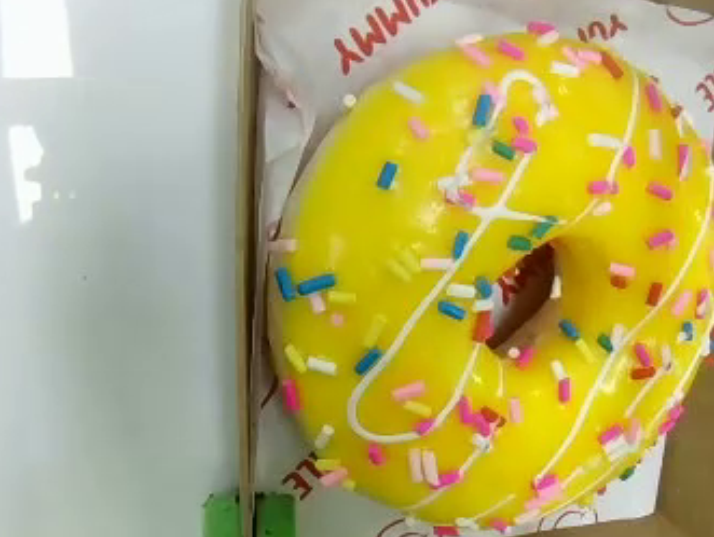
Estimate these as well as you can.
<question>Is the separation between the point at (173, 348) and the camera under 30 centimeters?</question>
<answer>Yes.</answer>
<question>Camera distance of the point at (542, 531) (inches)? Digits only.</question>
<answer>6.7</answer>
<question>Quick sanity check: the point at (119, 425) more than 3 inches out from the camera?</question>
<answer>Yes.</answer>
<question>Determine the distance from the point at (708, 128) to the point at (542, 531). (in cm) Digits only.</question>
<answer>10.0</answer>
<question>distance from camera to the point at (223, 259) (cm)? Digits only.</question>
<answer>14.1</answer>
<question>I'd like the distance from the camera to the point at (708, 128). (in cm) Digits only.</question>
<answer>16.2</answer>
